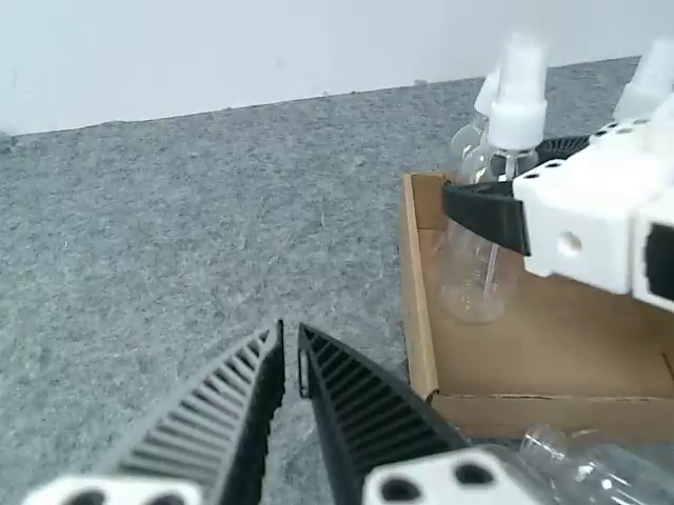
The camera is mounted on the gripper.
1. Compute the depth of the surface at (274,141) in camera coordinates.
46.9cm
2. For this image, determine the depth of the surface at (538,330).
30.3cm
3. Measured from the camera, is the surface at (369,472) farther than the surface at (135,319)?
Nope
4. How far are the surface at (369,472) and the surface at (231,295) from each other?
27.0cm
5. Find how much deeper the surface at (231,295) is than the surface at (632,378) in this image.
5.8cm
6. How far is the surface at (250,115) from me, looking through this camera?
49.7cm
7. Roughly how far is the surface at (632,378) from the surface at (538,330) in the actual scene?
5.6cm
